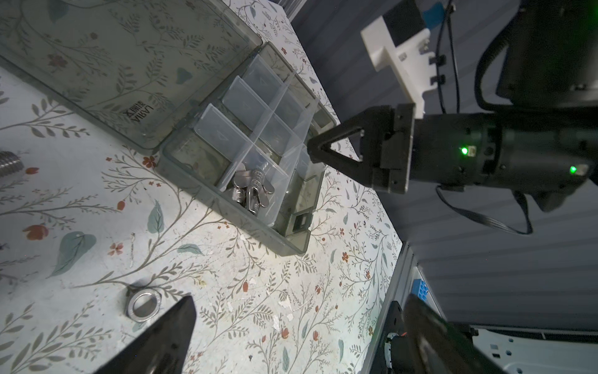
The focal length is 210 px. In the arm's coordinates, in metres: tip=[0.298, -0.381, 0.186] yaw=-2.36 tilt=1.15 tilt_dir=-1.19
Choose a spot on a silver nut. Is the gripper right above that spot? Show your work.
Silver nut: at (144, 304)
Going straight down, the gripper lands at: (181, 315)
Error right in the image ~ -0.035 m
Error up in the image ~ 0.008 m
Image right, in the arm's axes = (cos(yaw), sin(yaw)) = (cos(-2.36), sin(-2.36)) = (-0.710, -0.704)
Image up, in the arm's axes = (-sin(yaw), cos(yaw)) = (0.704, -0.710)
Move = error right * image right + error up * image up = -0.035 * (-0.710, -0.704) + 0.008 * (0.704, -0.710) = (0.030, 0.019) m
Target = tip + move = (0.298, -0.381) + (0.030, 0.019) = (0.328, -0.362) m
Distance to move = sqrt(0.030**2 + 0.019**2) = 0.036 m
Lined up (within 0.02 m)? 0.036 >= 0.02, so no
